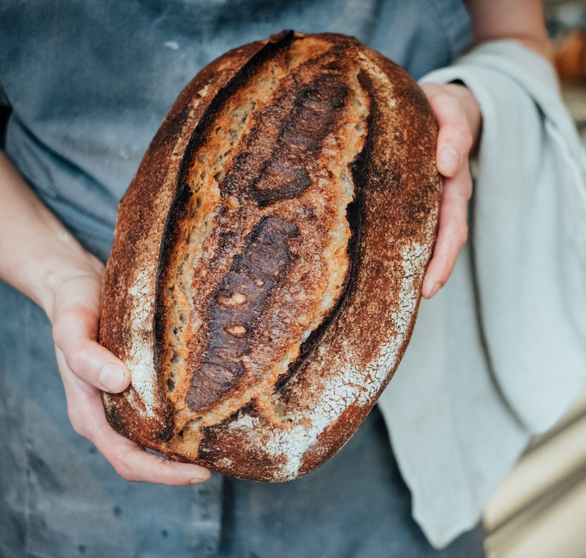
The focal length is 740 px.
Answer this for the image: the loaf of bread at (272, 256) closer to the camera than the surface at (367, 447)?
yep
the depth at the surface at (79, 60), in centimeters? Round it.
53cm
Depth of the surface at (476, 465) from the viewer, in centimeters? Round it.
61cm
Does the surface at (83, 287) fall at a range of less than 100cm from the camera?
yep
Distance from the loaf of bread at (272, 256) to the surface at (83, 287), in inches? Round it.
5in
